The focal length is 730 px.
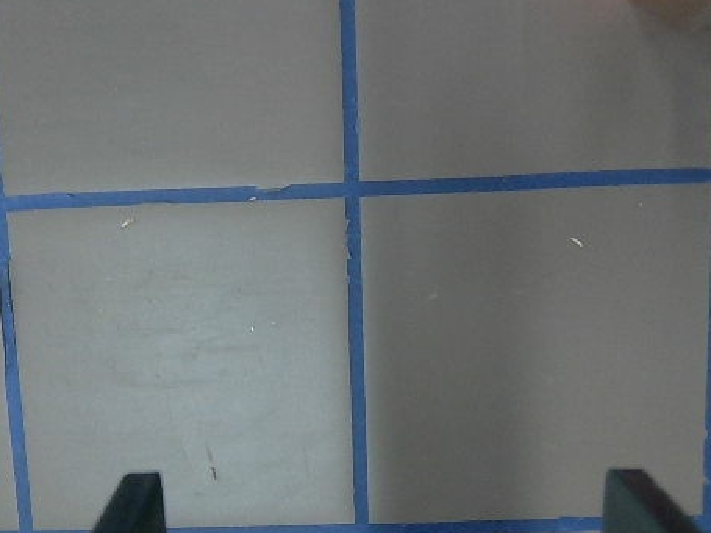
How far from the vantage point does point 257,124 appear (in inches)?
19.09

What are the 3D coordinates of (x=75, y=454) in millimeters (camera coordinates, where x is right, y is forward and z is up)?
(-198, 504, -132)

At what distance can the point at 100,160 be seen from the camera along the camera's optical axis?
48.7 cm

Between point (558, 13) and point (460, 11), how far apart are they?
6.2 cm

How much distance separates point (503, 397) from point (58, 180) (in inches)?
13.20

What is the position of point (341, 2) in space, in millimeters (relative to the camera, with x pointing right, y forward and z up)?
(-9, 479, 169)

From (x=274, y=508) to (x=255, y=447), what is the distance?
0.046m

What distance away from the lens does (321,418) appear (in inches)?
19.72

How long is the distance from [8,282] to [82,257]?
5.5 centimetres

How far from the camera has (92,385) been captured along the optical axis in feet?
1.639

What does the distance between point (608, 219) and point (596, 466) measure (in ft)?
0.555

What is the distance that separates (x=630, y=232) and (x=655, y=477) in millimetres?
170

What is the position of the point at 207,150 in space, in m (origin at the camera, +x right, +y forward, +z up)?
(-0.098, 0.487, 0.076)

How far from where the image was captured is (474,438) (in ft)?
1.645

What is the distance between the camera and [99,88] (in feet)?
1.586

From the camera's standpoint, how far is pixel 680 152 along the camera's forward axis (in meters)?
0.485

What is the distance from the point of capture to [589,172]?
1.596 feet

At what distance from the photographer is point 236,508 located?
1.660 feet
